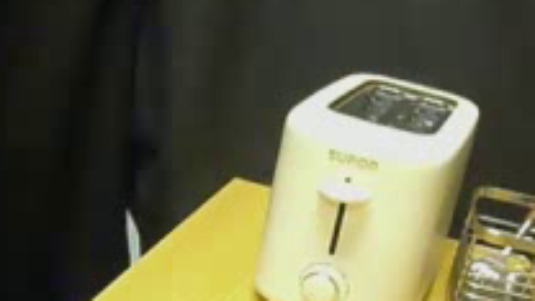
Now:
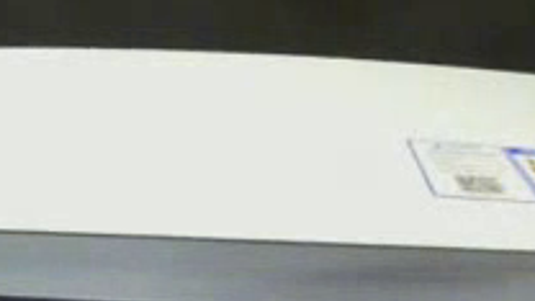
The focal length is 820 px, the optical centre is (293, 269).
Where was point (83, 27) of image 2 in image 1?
out of view
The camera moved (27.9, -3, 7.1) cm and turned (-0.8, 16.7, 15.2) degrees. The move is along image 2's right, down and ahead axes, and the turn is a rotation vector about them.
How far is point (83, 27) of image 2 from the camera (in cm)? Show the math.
Same point in image 1: out of view, so can't triangulate
Estimated depth ≈ 63.7 cm
